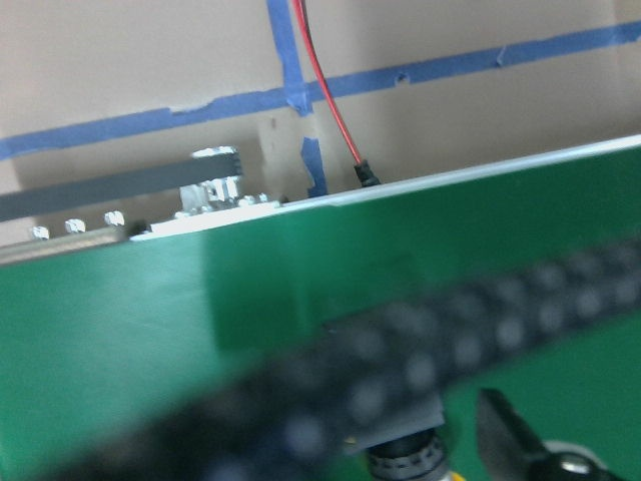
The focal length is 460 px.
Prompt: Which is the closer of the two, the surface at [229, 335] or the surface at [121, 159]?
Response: The surface at [229, 335]

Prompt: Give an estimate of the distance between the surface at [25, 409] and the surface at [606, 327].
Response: 9.0 inches

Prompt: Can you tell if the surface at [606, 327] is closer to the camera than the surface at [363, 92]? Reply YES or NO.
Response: YES

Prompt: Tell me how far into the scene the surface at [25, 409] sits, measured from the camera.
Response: 7.0 inches

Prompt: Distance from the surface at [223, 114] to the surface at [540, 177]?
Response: 5.8 inches

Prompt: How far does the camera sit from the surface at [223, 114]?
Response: 9.1 inches

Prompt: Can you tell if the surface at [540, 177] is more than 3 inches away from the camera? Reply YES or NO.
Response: YES

